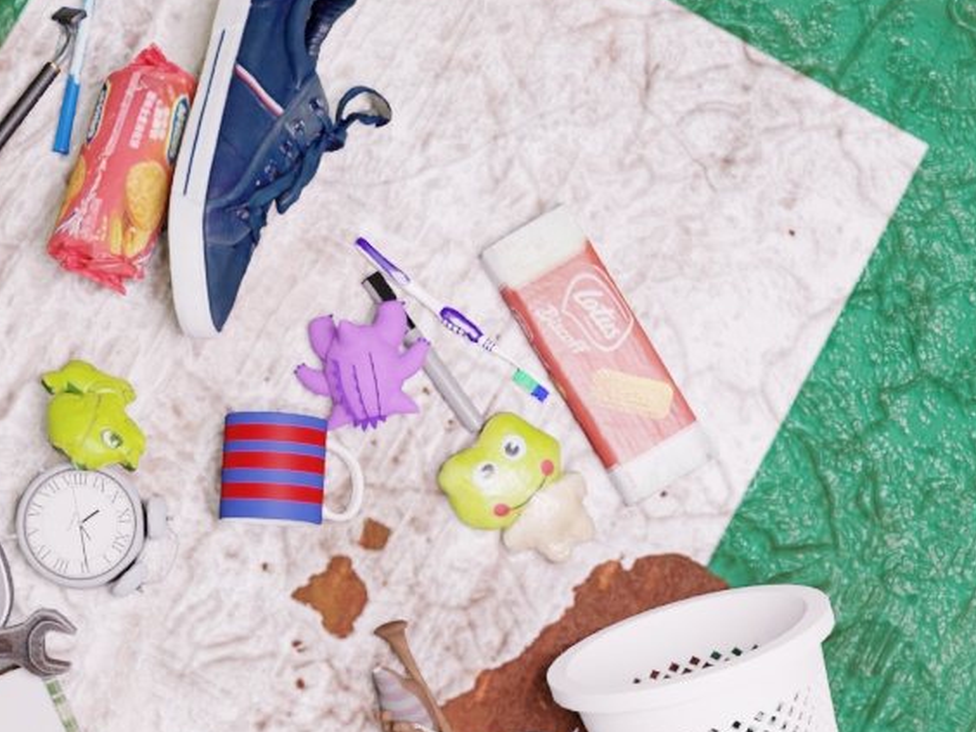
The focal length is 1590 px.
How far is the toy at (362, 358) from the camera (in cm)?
116.1
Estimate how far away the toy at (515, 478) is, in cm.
116.7
